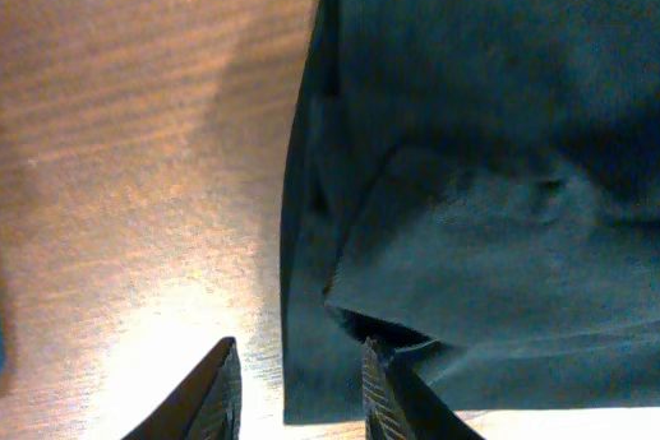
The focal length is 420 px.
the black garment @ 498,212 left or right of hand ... right
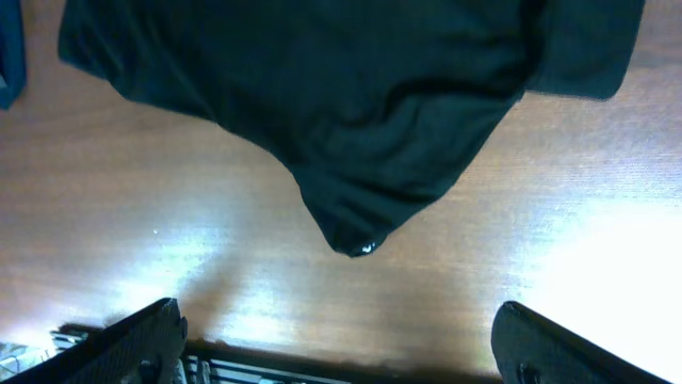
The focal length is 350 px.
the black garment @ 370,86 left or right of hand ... right
